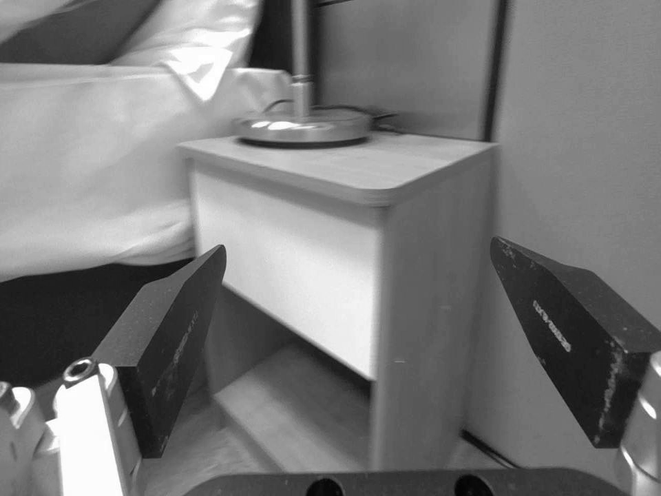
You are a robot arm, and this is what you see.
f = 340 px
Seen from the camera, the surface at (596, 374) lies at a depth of 8.0cm.
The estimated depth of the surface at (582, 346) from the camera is 8.4cm.
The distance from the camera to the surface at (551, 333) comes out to 9.6cm.
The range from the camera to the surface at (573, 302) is 8.6cm.
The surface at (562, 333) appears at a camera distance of 9.1cm.
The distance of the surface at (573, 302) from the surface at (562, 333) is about 0.8cm.
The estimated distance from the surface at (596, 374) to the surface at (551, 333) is 1.7cm.
